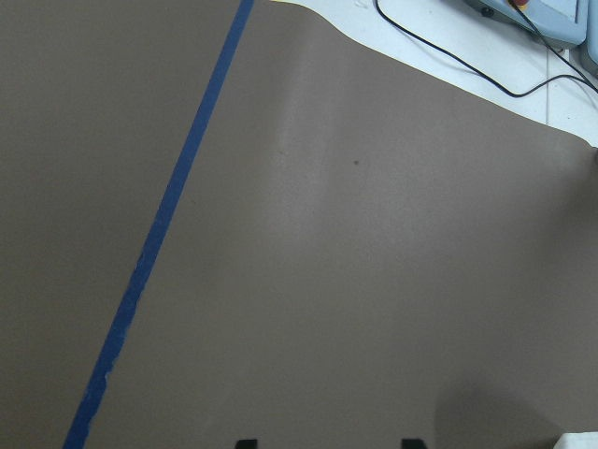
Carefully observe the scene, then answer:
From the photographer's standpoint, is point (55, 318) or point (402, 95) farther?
point (402, 95)

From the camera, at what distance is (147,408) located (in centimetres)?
24.6

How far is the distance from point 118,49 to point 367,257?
0.769 ft

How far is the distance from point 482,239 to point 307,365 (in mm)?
181

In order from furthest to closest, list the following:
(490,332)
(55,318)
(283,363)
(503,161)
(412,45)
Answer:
(412,45)
(503,161)
(490,332)
(283,363)
(55,318)

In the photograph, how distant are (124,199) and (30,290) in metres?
0.07

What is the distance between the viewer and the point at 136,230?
275 millimetres

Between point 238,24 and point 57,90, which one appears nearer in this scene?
point 57,90

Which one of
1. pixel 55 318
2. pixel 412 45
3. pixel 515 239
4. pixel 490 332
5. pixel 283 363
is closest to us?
pixel 55 318

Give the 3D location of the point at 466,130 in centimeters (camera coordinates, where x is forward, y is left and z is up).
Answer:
(38.9, -15.0, 8.6)

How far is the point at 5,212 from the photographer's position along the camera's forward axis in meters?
0.26

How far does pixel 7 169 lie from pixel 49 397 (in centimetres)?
13.7

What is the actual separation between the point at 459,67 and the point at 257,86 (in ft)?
1.14

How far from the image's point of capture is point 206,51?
332 mm

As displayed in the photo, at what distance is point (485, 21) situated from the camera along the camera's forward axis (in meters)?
0.61

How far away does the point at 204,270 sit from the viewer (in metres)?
0.28

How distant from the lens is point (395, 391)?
0.29 meters

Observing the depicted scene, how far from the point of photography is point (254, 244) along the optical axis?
29.6 centimetres

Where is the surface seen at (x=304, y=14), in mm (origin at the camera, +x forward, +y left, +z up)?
(371, -4, 182)

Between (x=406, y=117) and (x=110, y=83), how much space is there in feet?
0.77

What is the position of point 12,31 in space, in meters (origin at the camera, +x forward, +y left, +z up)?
(0.291, 0.194, 0.132)

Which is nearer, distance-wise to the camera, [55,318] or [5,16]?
[55,318]

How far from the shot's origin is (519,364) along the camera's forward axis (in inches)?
12.97
